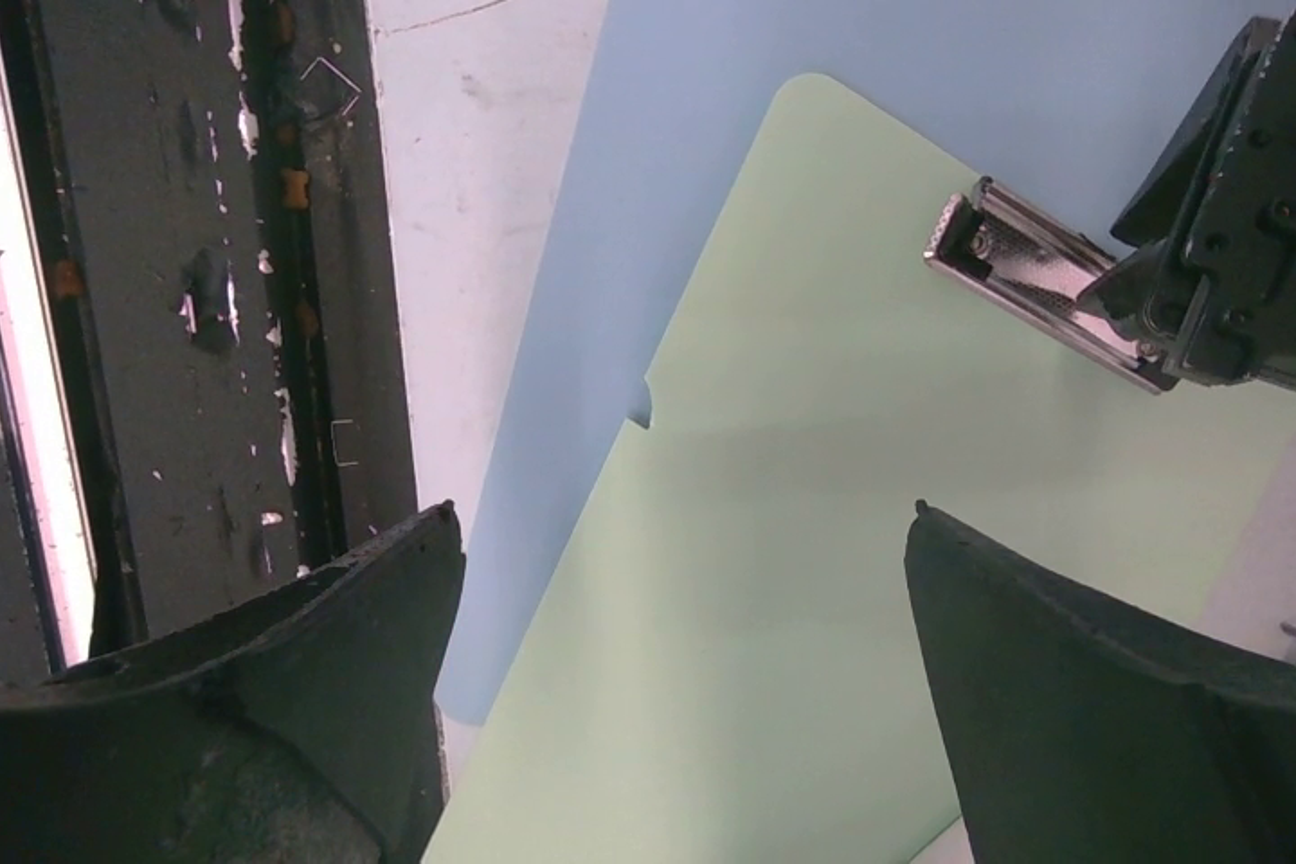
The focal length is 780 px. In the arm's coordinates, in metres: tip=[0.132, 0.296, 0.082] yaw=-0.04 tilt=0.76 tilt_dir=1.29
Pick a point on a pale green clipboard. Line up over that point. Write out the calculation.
Pale green clipboard: at (713, 729)
Where the gripper would land: (626, 451)
Offset right in the image ≈ 0.027 m
Offset up in the image ≈ -0.090 m
Image right, in the arm's axes = (cos(yaw), sin(yaw)) = (cos(-0.04), sin(-0.04)) = (0.999, -0.040)
Image up, in the arm's axes = (-sin(yaw), cos(yaw)) = (0.040, 0.999)
Move = offset right · image right + offset up · image up = 0.027 · (0.999, -0.040) + (-0.090) · (0.040, 0.999) = (0.023, -0.091) m
Target = tip + move = (0.132, 0.296) + (0.023, -0.091) = (0.155, 0.205) m
Length of the move = √(0.023² + (-0.091)²) = 0.094 m
Lined up already (within 0.02 m)? 0.094 ≥ 0.02, so no
